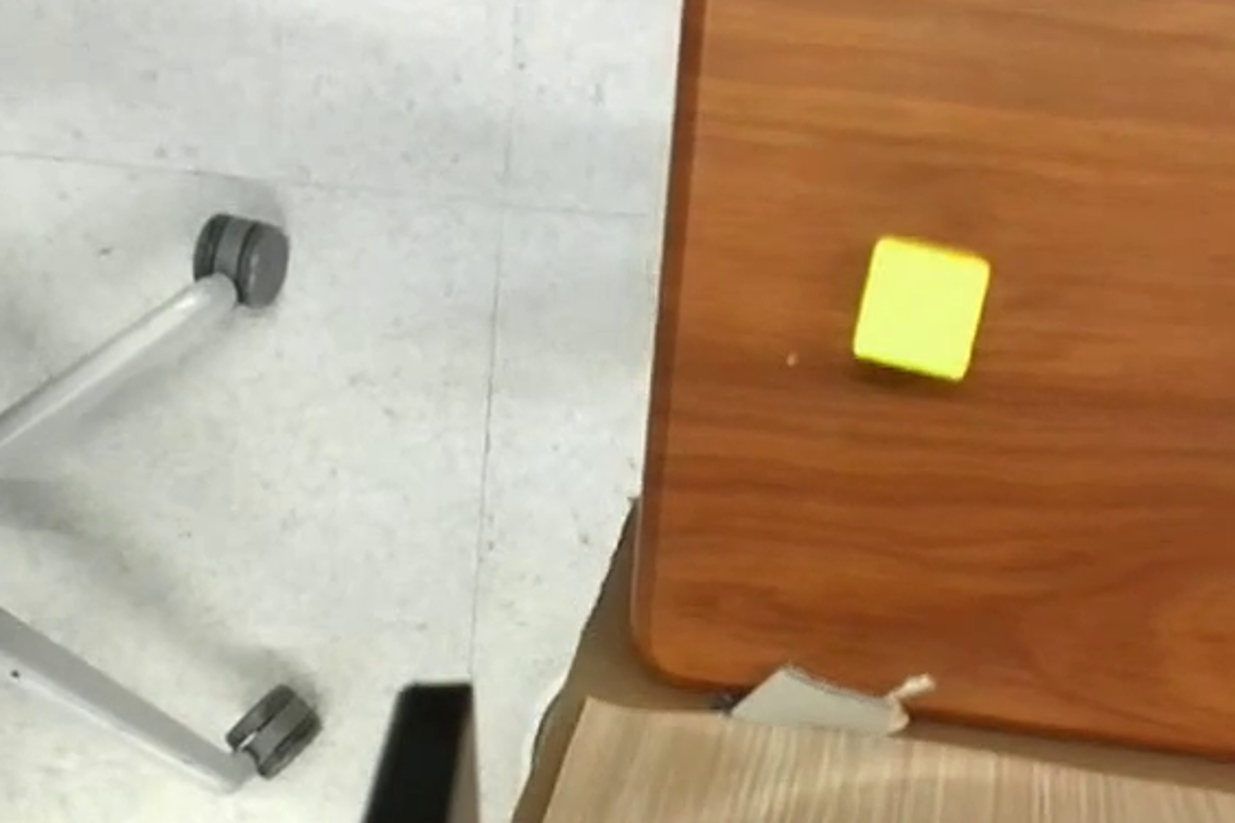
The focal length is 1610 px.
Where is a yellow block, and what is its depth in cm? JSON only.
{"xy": [925, 285], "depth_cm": 41.8}
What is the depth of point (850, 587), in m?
0.467
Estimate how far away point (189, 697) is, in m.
1.365
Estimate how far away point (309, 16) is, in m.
1.203
